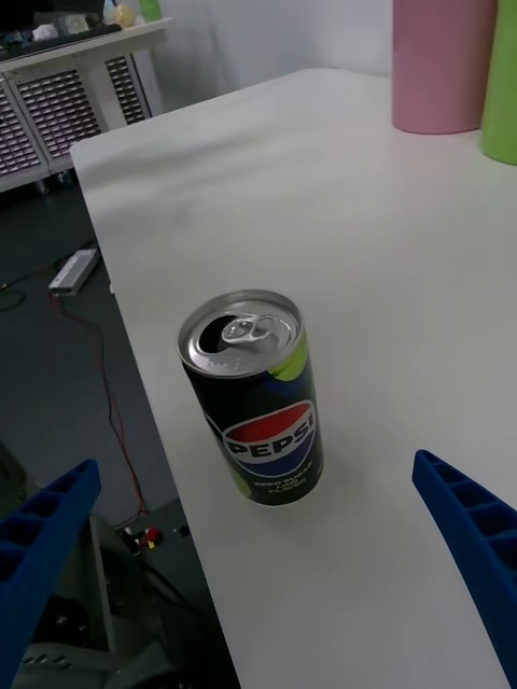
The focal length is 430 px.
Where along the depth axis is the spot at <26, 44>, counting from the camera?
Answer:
Approximately 140.3 cm
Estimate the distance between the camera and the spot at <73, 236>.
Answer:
Approximately 266.0 cm
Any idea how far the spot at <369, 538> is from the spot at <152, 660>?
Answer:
Approximately 39.5 cm
